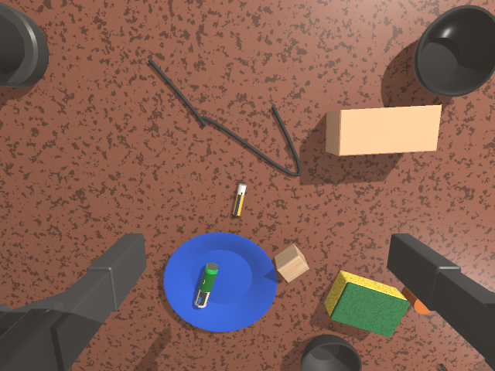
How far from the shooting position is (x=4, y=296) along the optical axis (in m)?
0.395

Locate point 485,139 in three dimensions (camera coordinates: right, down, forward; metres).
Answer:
(0.318, -0.062, 0.342)

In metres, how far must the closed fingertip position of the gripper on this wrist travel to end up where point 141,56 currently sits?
0.310

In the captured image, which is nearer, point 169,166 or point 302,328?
point 169,166

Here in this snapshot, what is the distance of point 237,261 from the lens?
37.8 cm

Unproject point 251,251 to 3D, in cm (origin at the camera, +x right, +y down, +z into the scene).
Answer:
(0.6, 9.4, 36.3)

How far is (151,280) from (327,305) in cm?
27.0

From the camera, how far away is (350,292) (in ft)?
1.168

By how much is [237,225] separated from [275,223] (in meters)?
0.055

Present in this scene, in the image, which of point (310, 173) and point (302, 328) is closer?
point (310, 173)

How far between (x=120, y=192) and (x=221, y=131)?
16.6 cm

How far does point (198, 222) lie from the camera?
0.368 m

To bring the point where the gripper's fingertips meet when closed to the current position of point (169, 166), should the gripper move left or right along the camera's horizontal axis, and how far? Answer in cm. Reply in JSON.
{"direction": "left", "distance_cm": 11.6}

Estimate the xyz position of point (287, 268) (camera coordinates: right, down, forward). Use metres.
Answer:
(0.054, 0.112, 0.344)

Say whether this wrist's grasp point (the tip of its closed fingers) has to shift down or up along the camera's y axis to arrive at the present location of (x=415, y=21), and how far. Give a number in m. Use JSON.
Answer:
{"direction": "up", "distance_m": 0.227}

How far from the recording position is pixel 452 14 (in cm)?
28.3

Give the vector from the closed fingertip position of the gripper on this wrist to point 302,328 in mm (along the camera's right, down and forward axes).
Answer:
(80, 202, 298)

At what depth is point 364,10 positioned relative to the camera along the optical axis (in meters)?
0.305

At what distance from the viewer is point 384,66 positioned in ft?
1.050

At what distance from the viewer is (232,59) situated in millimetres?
317

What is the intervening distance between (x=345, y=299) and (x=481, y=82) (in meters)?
0.314

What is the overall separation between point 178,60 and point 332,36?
7.52 inches

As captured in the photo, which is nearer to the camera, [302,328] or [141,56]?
[141,56]

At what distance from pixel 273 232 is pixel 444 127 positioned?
0.268 meters

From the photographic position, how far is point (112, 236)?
373mm
